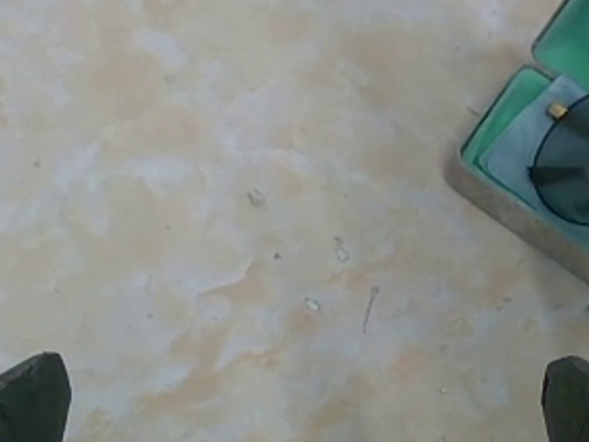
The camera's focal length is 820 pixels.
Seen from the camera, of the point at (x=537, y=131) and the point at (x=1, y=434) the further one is the point at (x=537, y=131).
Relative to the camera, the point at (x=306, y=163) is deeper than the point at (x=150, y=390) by 1.9 inches.
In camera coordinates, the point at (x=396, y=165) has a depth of 13.2 inches.
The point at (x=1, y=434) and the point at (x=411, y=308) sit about 8.3 inches from each other.
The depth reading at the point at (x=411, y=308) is 12.2 inches.
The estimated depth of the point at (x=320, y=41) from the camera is 14.0 inches.
